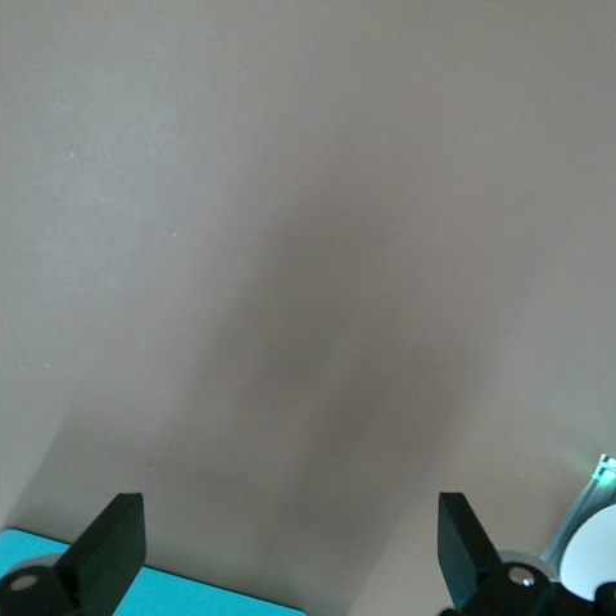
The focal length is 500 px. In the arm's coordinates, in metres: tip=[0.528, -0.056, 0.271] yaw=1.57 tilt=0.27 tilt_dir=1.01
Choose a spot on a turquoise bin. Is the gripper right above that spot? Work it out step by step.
Turquoise bin: at (25, 552)
Where the gripper would land: (236, 315)
Error right in the image ≈ -0.183 m
Error up in the image ≈ -0.175 m
Image right, in the arm's axes = (cos(yaw), sin(yaw)) = (cos(1.57), sin(1.57)) = (0.001, 1.000)
Image up, in the arm's axes = (-sin(yaw), cos(yaw)) = (-1.000, 0.001)
Move = error right × image right + error up × image up = -0.183 × (0.001, 1.000) + (-0.175) × (-1.000, 0.001) = (0.175, -0.183) m
Target = tip + move = (0.528, -0.056) + (0.175, -0.183) = (0.703, -0.239) m
Length of the move = √(0.175² + (-0.183)²) = 0.253 m
Lined up (within 0.02 m)? 0.253 ≥ 0.02, so no
